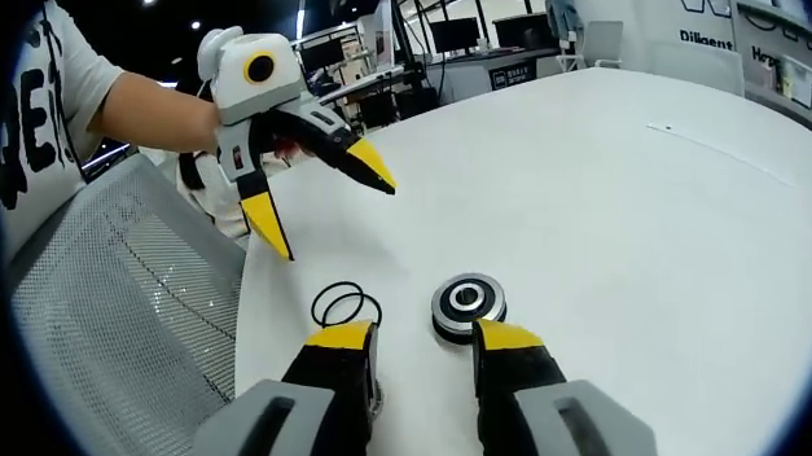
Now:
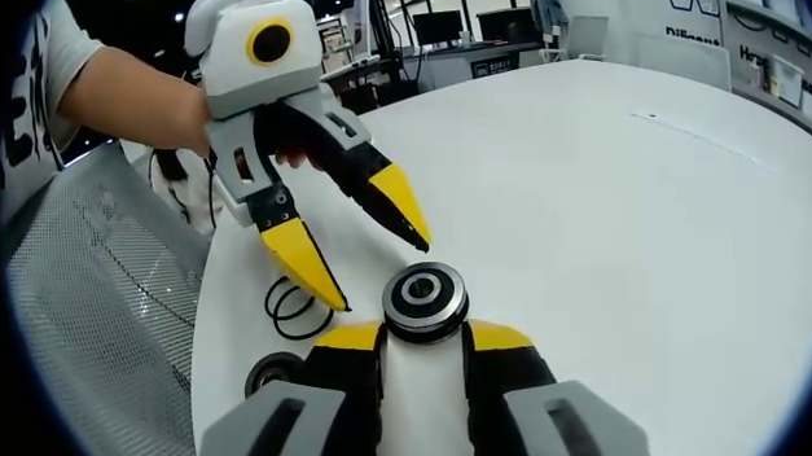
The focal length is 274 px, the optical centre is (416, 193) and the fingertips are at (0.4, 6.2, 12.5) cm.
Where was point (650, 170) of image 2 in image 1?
[664, 184]
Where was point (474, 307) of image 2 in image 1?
[509, 313]
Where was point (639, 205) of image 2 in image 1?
[652, 218]
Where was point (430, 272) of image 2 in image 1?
[473, 282]
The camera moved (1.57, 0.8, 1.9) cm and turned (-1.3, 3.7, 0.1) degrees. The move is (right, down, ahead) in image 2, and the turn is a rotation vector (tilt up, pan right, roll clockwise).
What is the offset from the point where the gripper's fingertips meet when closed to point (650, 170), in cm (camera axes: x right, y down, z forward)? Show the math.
In image 1: (664, 184)
Lens distortion: too large to triangulate
Estimated depth: about 18.7 cm
Right of the camera: about 22.0 cm
Down from the camera: about -2.2 cm
Offset = (right, down, depth) - fingertips = (22.0, -2.2, 18.7) - (0.4, 6.2, 12.5) = (21.6, -8.4, 6.2) cm
Between the fingers? no
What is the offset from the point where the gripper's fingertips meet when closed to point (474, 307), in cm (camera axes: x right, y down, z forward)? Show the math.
In image 1: (509, 313)
Lens distortion: too large to triangulate
Estimated depth: about 13.1 cm
Right of the camera: about 3.0 cm
Down from the camera: about 5.9 cm
Offset = (right, down, depth) - fingertips = (3.0, 5.9, 13.1) - (0.4, 6.2, 12.5) = (2.6, -0.3, 0.6) cm
Between the fingers? maybe
